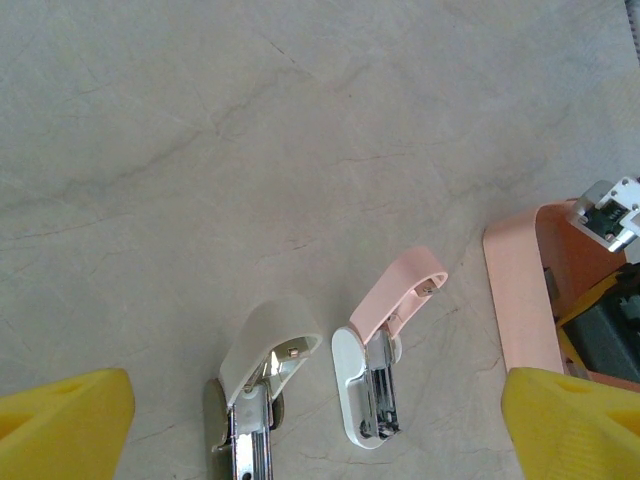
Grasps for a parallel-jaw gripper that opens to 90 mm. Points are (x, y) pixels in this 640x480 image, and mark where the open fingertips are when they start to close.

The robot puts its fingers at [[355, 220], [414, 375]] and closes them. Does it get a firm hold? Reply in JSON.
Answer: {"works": true}

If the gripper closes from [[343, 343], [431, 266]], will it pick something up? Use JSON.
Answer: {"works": true}

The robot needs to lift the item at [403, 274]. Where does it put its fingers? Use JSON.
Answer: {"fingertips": [[324, 375], [404, 347]]}

